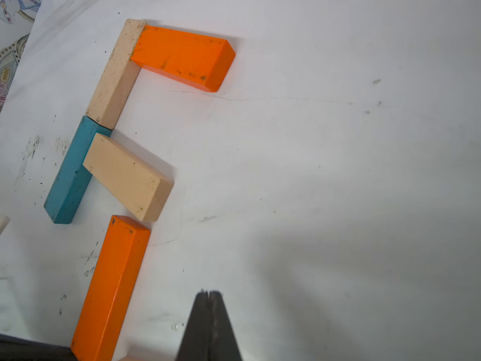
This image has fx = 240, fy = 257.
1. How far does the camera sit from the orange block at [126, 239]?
0.153 metres
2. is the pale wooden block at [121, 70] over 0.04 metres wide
no
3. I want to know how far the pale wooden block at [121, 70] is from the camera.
0.197 metres
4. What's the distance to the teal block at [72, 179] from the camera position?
0.202 metres
